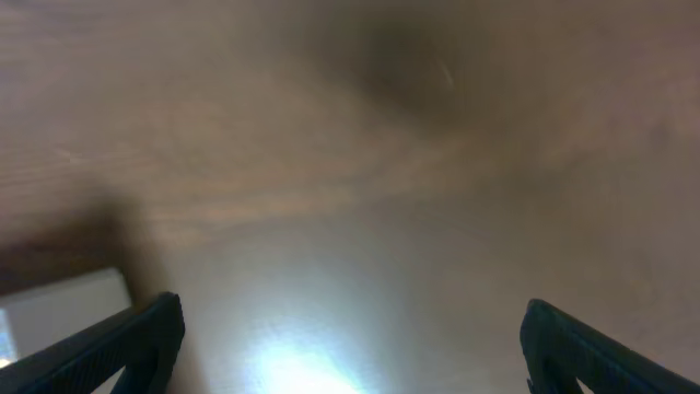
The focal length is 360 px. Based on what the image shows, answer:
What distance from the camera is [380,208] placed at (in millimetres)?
288

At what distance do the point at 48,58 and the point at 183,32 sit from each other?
121 millimetres

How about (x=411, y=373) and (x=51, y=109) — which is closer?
(x=411, y=373)

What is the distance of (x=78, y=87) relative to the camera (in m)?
0.304

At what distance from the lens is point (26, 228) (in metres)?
0.301

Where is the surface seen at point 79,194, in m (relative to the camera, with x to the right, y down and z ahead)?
(-0.228, -0.001, 0.300)

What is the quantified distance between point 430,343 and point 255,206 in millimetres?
179

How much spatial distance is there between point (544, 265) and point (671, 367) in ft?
0.397

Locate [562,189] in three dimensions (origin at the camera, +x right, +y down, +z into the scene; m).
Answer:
(0.173, -0.005, 0.282)

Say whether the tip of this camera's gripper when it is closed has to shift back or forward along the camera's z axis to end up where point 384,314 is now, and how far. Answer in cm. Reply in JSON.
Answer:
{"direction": "forward", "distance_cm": 18.9}

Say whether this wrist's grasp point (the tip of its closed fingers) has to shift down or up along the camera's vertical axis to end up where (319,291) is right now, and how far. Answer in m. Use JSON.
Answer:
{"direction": "down", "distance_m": 0.043}

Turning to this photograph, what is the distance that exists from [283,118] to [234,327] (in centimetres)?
17.6

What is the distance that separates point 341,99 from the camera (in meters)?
0.294

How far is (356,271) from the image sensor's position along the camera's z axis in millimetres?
287

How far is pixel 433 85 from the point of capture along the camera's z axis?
291 millimetres

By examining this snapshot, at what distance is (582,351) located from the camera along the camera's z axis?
0.073 meters

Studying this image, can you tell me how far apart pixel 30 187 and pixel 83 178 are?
0.048m

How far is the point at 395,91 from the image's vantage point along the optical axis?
292 mm

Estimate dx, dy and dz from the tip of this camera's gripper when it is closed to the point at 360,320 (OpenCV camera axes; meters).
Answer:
(0.011, 0.065, 0.190)

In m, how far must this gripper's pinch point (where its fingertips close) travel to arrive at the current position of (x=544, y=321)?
0.050

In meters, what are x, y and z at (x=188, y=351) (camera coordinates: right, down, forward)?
(-0.130, 0.129, 0.290)

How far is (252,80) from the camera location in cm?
29.8

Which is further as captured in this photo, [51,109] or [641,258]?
[51,109]

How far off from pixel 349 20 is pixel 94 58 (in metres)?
0.222
